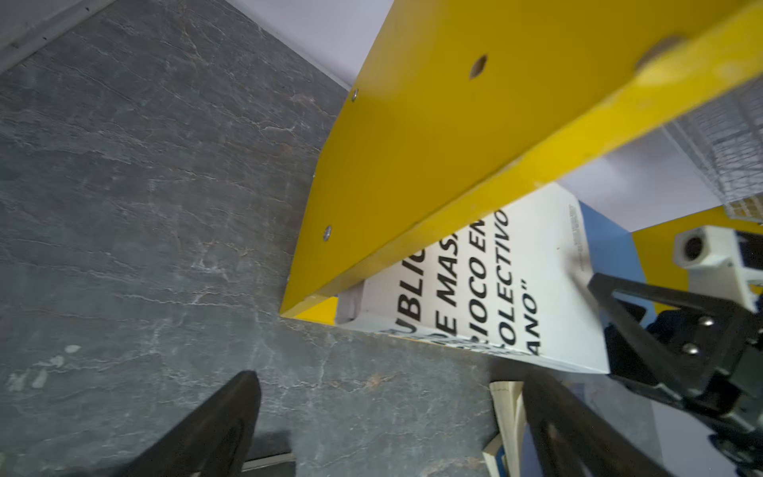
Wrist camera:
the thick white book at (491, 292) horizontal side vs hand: right
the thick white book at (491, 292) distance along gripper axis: 7.8 centimetres
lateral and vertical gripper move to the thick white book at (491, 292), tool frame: right by 7.0 centimetres; down by 2.1 centimetres
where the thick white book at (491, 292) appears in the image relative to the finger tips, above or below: above
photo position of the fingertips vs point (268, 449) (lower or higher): higher
